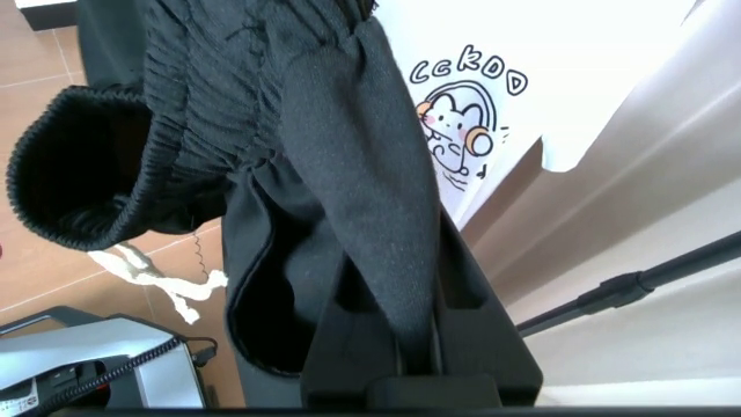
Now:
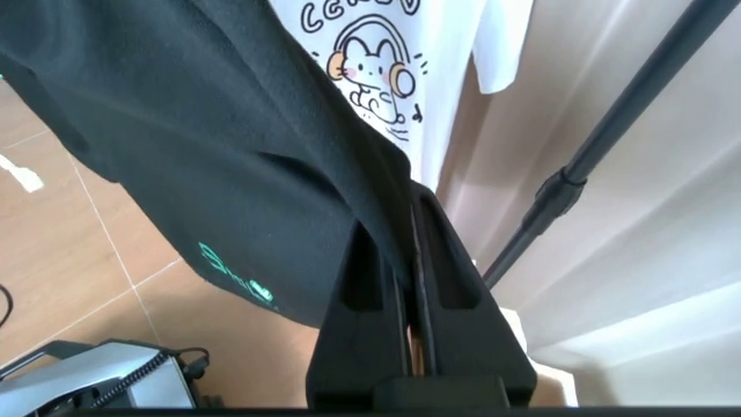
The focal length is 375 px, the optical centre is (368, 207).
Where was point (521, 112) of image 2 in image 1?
[563, 185]
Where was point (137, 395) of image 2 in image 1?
[144, 376]
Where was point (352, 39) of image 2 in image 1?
[445, 95]
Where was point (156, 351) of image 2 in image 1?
[170, 335]
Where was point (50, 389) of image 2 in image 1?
[54, 357]
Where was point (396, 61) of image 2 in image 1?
[480, 125]
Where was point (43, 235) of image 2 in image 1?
hidden
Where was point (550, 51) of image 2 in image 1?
[608, 144]
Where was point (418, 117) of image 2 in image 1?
[481, 175]
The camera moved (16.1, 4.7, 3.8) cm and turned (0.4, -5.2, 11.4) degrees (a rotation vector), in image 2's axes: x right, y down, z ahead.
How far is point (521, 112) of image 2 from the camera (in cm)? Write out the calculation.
In image 1: (563, 185)
Lens distortion: small
With the camera's turn undone = (563, 185) rotated by (-0.4, 5.2, -11.4) degrees = (600, 143)
Parallax in x = 600 − 521 = 79 px
Pixels from centre = 600 − 368 = 232 px
Depth = (focal length × move right − pixels from centre × move ahead) / parallax = (375 × 16.1 − 232 × 3.8) / 79 = (6037.5 − 881.6) / 79 = 5155.9 / 79 = 65.3 cm
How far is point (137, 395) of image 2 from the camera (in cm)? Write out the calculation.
In image 1: (144, 376)
Lens distortion: small
With the camera's turn undone = (144, 376) rotated by (-0.4, 5.2, -11.4) degrees = (223, 408)
Parallax in x = 223 − 137 = 86 px
Pixels from centre = 223 − 368 = -145 px
Depth = (focal length × move right − pixels from centre × move ahead) / parallax = (375 × 16.1 − (-145) × 3.8) / 86 = (6037.5 − (-551)) / 86 = 6588.5 / 86 = 76.6 cm
